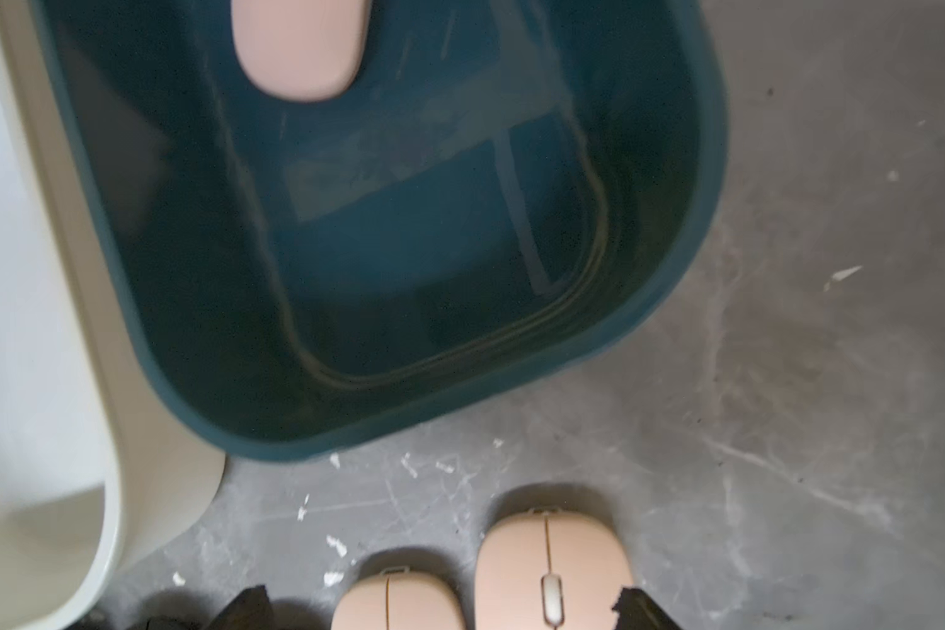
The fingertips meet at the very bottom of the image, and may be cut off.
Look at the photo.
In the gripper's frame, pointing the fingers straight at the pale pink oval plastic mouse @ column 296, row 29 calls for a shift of 0.049 m to the left and 0.121 m up.
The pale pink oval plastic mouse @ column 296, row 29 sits 0.180 m from the gripper's fingertips.
